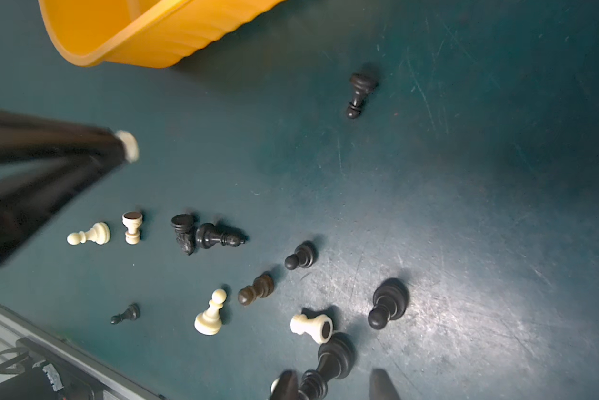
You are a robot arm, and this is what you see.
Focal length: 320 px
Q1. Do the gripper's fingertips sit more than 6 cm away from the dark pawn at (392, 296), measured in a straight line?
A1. yes

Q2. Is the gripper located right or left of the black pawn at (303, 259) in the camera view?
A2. right

